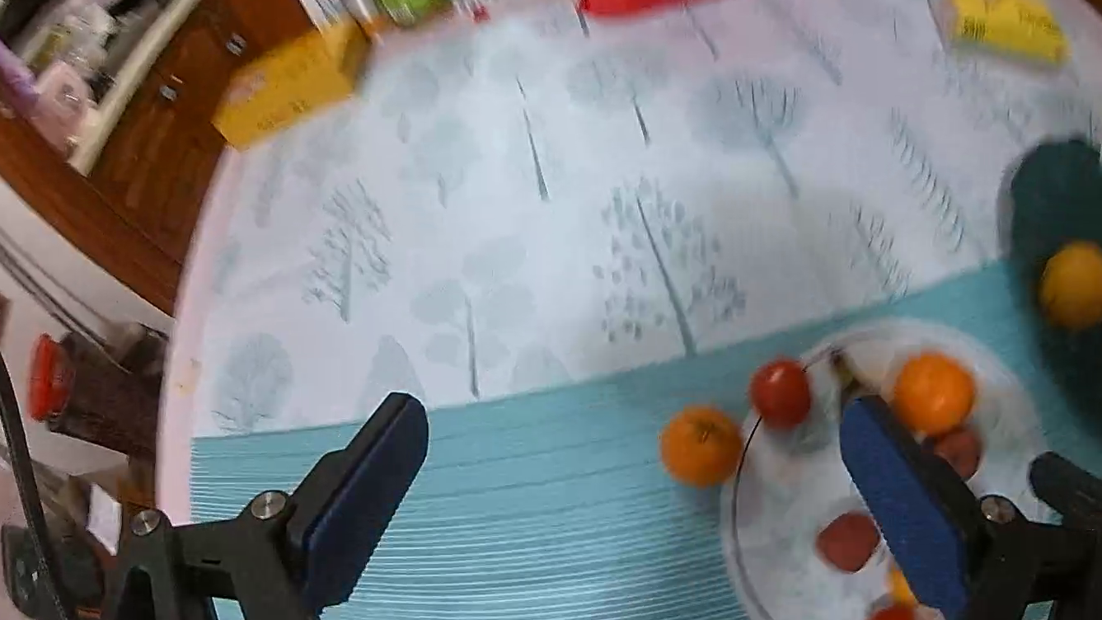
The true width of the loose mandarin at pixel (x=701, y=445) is 4.0 centimetres.
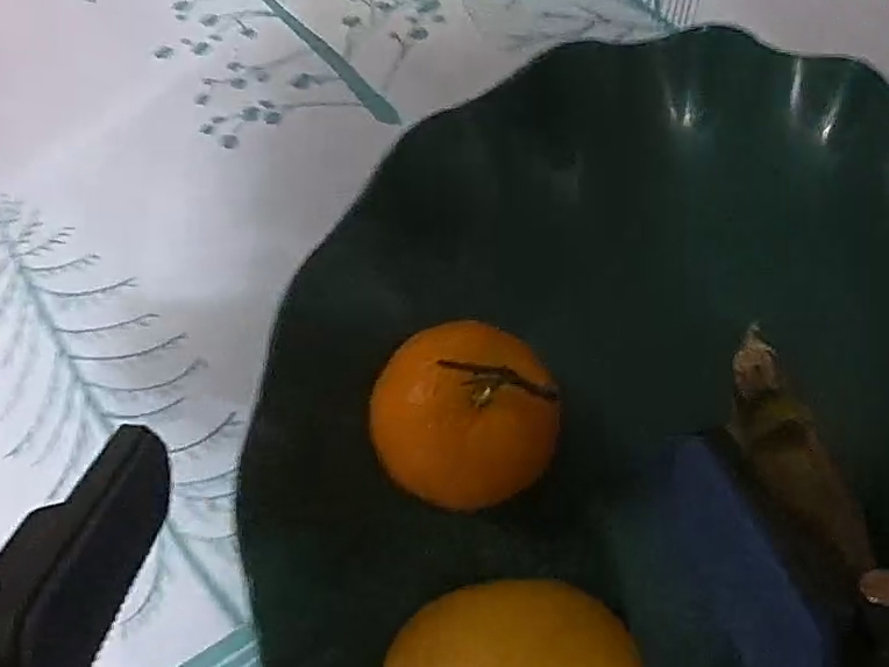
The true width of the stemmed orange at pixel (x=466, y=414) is 3.8 centimetres.
